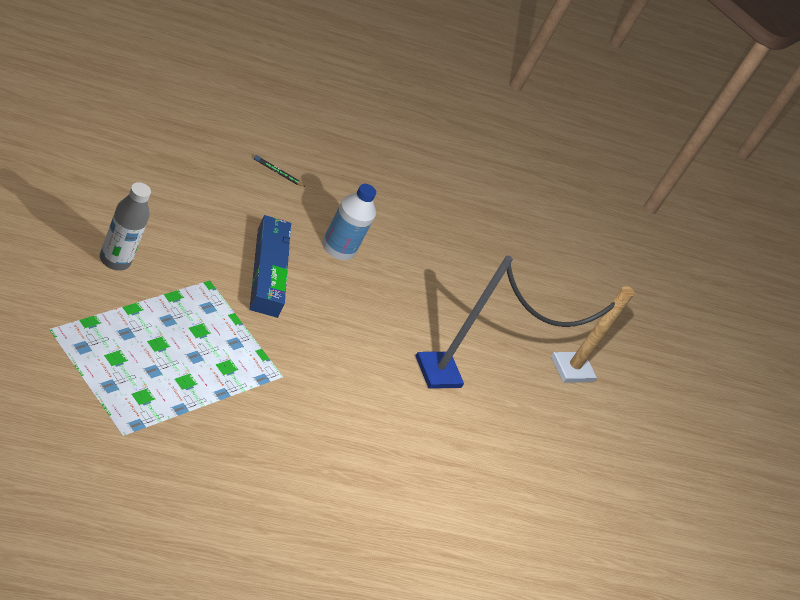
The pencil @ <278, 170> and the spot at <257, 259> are twenty-five centimetres apart.
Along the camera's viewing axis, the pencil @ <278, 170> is two hundred seventy-two centimetres out.
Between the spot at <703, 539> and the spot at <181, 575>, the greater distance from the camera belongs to the spot at <703, 539>.
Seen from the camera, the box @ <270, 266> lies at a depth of two hundred fifty-one centimetres.
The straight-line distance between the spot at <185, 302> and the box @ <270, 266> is sixteen centimetres.
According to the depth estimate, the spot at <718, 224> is three hundred thirteen centimetres from the camera.
